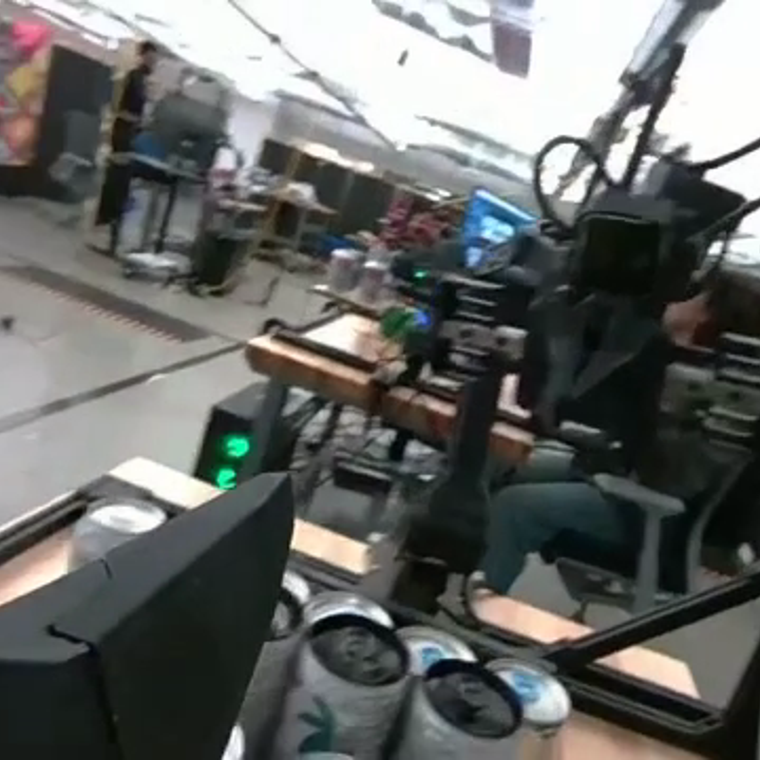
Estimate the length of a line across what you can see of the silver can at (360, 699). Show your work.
True size ~ 5.1 cm
Edge pixels: (296, 680), (397, 711)
Size in the image = sqrt((397 - 296)**2 + (711 - 680)**2) = 106 px
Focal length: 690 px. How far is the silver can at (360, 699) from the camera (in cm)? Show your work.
Distance = focal length * true size / size in the image = 690 * 5.1 / 106 = 33.2 cm
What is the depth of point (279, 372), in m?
1.79
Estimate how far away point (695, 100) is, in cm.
421.8
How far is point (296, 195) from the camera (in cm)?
563.9
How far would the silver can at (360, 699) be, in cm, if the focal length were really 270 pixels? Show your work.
Distance = focal length * true size / size in the image = 270 * 5.1 / 106 = 13.0 cm
